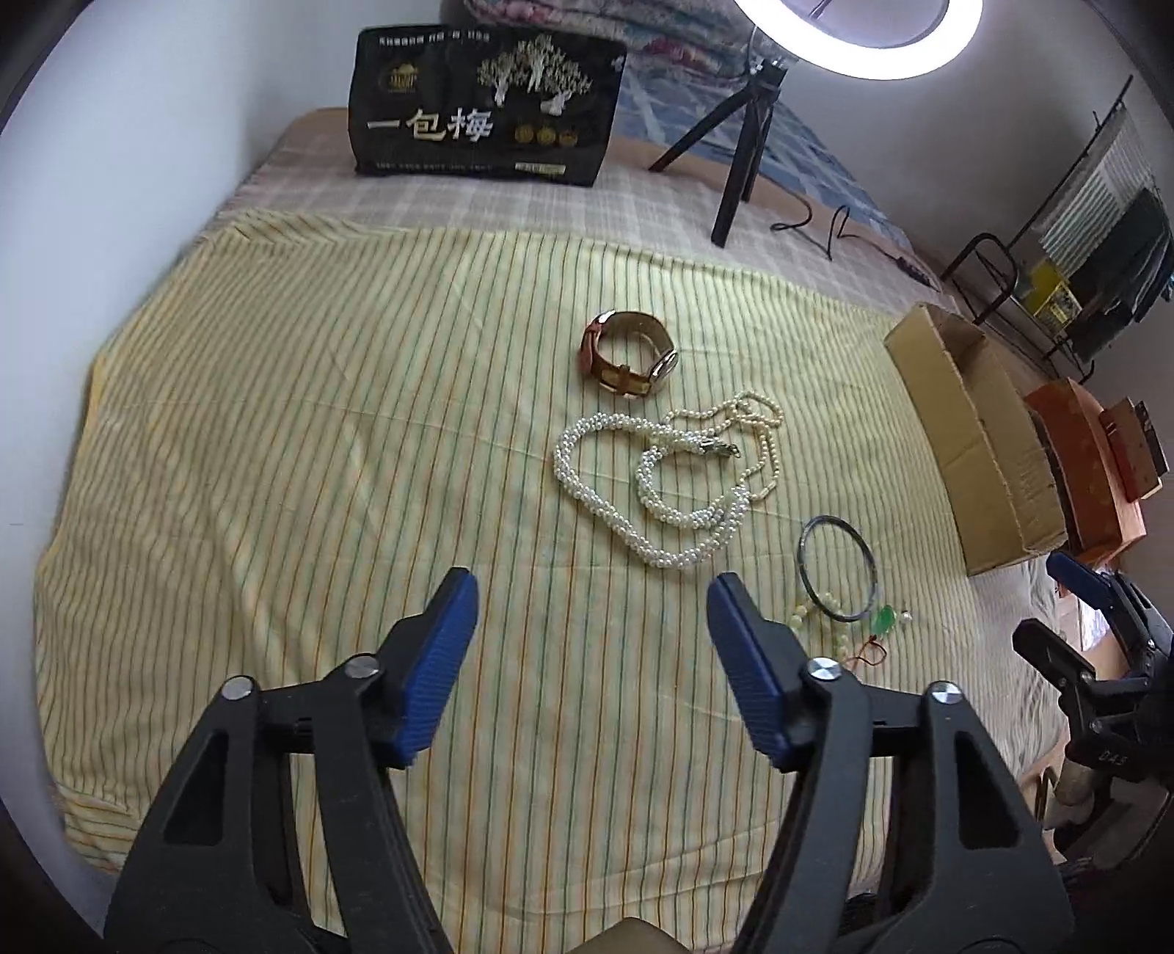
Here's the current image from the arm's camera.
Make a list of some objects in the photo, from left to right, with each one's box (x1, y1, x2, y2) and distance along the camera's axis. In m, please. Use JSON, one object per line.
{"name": "white pearl necklace", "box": [553, 390, 782, 569], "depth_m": 0.262}
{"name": "brown wristwatch", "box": [578, 310, 679, 397], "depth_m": 0.250}
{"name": "black tripod", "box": [650, 61, 787, 247], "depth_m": 0.292}

